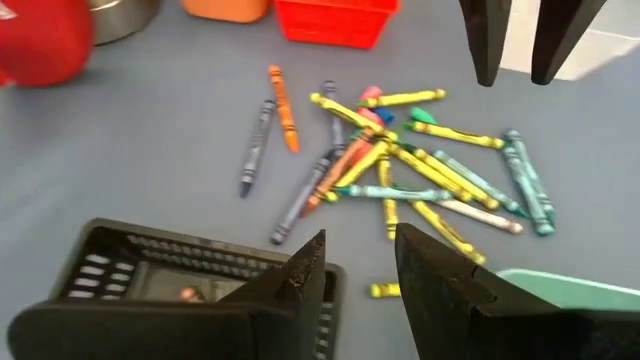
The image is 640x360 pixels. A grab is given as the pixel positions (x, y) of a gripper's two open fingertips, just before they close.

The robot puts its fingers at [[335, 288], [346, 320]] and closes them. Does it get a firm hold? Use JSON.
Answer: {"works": false, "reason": "misses"}

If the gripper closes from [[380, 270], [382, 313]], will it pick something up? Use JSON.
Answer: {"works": true}

